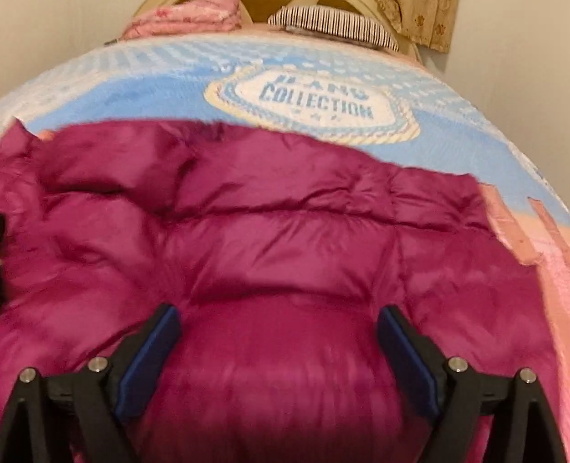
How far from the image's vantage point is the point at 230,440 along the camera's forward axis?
6.4 centimetres

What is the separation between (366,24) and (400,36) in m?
0.382

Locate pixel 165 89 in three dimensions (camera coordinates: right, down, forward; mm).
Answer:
(-187, -226, 369)

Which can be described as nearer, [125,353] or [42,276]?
[125,353]

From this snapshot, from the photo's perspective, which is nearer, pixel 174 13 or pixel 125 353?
pixel 125 353

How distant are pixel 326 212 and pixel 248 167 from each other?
4.7 centimetres

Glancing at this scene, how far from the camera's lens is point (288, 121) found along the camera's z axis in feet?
1.050

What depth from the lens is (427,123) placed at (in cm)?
40.2

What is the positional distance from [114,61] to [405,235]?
0.853 metres

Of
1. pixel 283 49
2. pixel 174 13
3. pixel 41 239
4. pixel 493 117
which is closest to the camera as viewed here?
pixel 41 239

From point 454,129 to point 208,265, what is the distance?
1.636ft

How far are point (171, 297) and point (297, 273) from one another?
5.5 cm

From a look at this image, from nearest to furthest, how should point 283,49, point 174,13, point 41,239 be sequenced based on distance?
1. point 41,239
2. point 283,49
3. point 174,13

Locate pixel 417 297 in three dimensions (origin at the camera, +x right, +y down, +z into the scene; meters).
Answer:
(0.060, 0.030, 0.114)

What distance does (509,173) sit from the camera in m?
0.337

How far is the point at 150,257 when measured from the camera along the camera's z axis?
0.116 meters

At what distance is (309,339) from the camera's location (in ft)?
0.300

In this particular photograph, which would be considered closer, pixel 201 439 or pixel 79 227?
pixel 201 439

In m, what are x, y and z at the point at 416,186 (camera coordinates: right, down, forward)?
(0.082, -0.028, 0.159)

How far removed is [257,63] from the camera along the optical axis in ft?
1.685

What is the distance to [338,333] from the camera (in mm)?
96

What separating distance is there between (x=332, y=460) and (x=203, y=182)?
134mm

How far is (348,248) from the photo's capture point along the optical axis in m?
0.123
